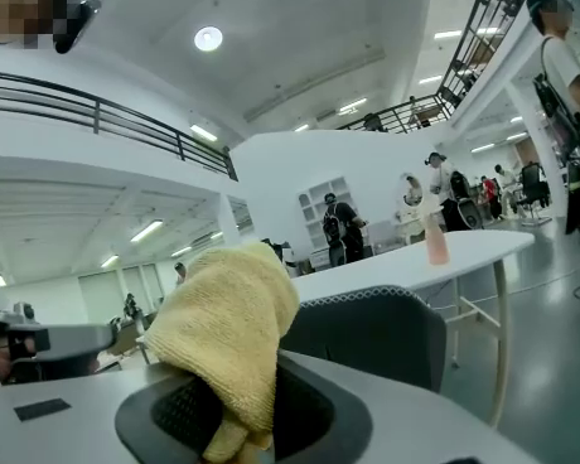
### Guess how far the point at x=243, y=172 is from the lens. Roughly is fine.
14 ft

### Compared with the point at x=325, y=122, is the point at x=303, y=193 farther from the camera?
no

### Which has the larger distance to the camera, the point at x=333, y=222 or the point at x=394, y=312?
the point at x=333, y=222

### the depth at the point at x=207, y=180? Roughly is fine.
10 ft

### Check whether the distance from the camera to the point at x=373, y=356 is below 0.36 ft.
no

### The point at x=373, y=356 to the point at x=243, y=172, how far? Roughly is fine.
14 ft

